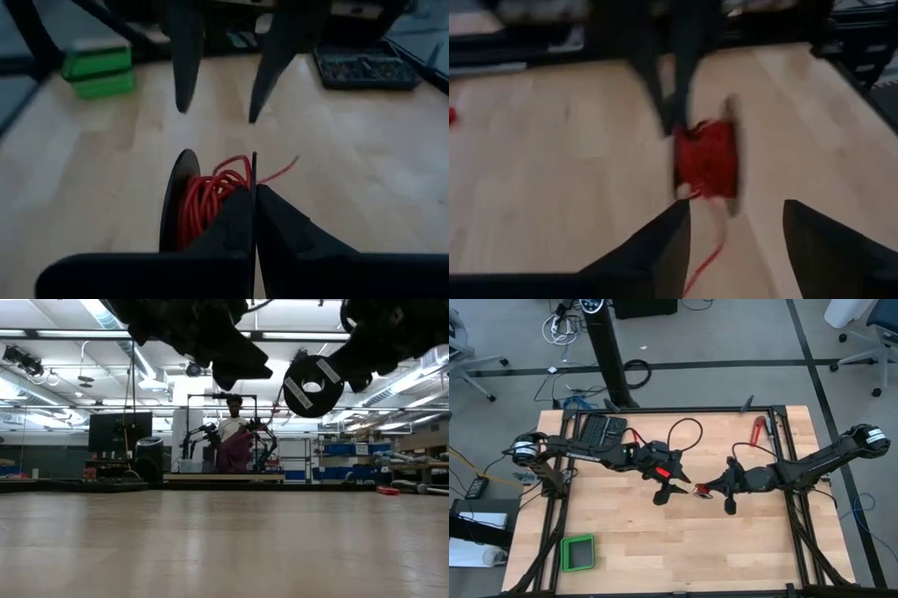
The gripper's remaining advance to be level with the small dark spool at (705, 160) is 1.4 inches.
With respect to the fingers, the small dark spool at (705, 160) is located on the left.
